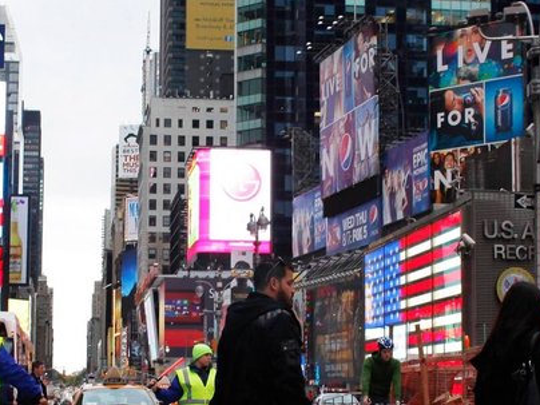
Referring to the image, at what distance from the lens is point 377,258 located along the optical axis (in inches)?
2331

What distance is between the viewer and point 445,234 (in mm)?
47296

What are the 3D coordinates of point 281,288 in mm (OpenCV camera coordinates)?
(65, 479, 7176)

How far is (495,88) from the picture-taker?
6270cm

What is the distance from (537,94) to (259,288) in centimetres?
1662

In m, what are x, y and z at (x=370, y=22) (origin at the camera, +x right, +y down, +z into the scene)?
(6.13, -10.94, 77.79)

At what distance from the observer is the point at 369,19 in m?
78.5

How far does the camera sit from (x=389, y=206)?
7632 centimetres

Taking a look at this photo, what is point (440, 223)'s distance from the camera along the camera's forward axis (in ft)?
157

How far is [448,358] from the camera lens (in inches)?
798

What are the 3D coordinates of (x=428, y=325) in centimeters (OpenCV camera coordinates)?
(619, 481, 4970)

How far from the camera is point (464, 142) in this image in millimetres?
63250

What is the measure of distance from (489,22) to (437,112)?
6.03 meters

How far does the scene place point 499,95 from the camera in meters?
62.6

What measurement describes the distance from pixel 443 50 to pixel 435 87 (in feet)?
7.99
